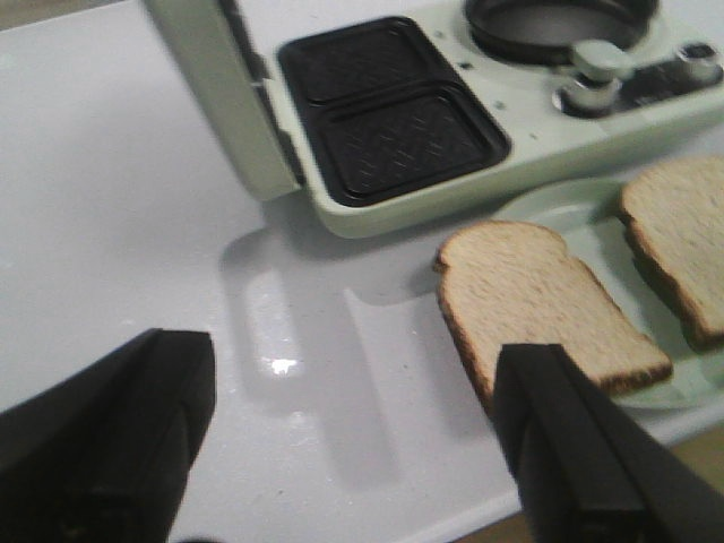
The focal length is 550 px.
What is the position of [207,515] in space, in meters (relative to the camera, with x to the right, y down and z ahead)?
(-0.086, 0.149, 0.311)

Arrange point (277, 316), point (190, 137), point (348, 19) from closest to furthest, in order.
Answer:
point (277, 316) → point (190, 137) → point (348, 19)

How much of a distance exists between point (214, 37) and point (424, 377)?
22.9 centimetres

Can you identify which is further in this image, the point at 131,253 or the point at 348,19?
the point at 348,19

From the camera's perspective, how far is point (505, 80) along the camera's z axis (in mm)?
450

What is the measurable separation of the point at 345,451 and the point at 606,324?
0.561ft

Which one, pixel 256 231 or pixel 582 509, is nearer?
pixel 582 509

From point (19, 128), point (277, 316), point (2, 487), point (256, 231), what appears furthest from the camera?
point (19, 128)

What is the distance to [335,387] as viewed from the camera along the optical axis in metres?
0.353

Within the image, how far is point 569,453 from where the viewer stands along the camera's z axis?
79 millimetres

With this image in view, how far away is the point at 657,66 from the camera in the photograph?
43.8cm

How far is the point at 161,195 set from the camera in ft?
1.638

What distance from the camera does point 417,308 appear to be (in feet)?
1.268

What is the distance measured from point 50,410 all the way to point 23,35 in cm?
84.8

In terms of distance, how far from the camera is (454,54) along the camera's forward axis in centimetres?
48.4

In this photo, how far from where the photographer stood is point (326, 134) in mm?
436

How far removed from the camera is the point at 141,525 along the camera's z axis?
0.248 feet

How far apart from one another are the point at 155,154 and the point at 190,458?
492mm

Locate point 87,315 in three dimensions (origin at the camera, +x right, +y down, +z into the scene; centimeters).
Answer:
(-20.5, 5.1, 41.6)

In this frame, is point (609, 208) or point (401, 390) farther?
point (609, 208)

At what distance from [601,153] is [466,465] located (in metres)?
0.242

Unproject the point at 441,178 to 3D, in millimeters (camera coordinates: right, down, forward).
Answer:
(54, -47, 383)
